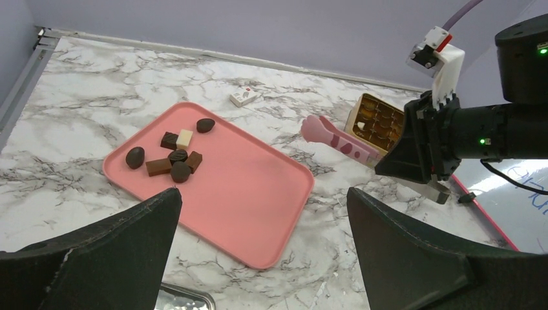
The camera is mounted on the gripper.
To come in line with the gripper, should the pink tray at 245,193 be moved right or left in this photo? right
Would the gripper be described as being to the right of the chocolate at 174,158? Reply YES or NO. YES
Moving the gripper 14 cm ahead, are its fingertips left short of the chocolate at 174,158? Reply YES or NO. YES
